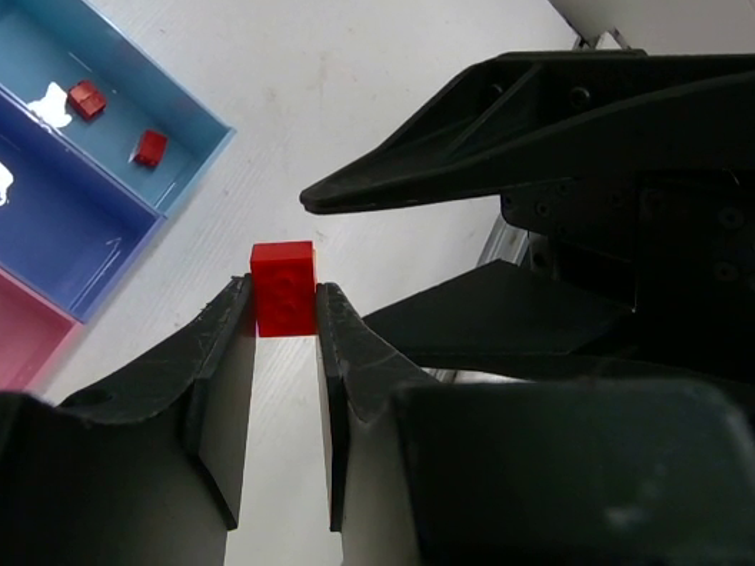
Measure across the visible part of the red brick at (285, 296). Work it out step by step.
Actual size ≈ 2.5 cm
Edge pixels: (281, 241), (288, 336)
Apparent size = √((288 - 281)² + (336 - 241)²) = 95 px
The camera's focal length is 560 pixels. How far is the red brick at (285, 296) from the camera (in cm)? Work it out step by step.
Depth = focal length · actual size / apparent size = 560 · 2.5 / 95 = 14.7 cm
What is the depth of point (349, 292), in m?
0.47
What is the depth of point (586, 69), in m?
0.15
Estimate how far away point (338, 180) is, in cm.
15.9
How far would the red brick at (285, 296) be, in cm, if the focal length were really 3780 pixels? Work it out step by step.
Depth = focal length · actual size / apparent size = 3780 · 2.5 / 95 = 99.5 cm
